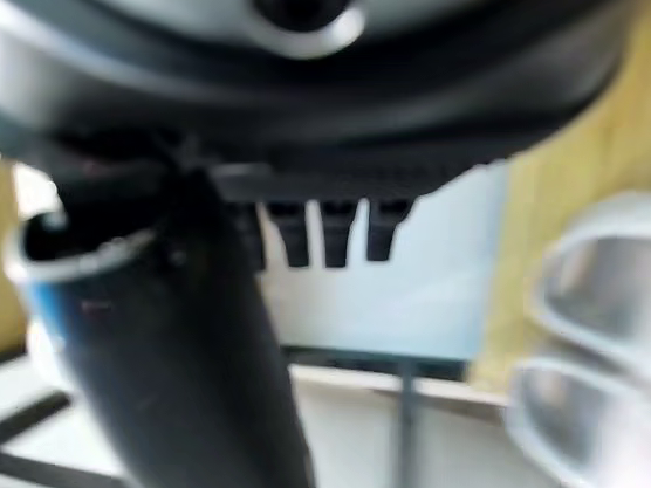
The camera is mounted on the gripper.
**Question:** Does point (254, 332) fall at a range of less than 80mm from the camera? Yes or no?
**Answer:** yes

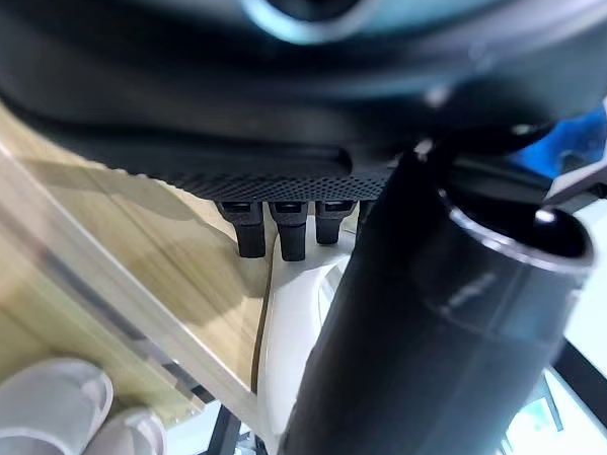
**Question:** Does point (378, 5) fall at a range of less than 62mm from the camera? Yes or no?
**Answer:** yes

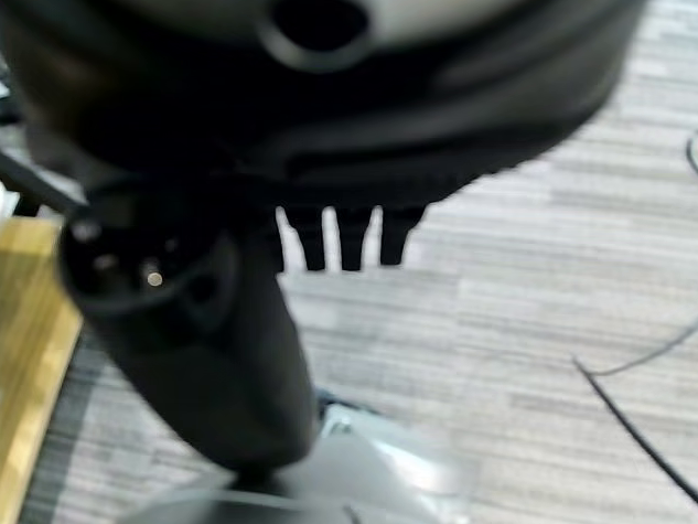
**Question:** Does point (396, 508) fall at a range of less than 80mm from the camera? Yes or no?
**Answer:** no

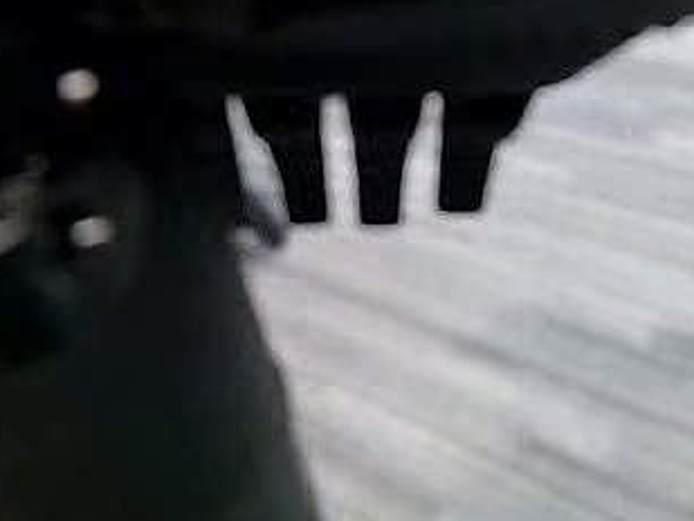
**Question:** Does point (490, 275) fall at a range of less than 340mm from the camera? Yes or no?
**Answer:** no

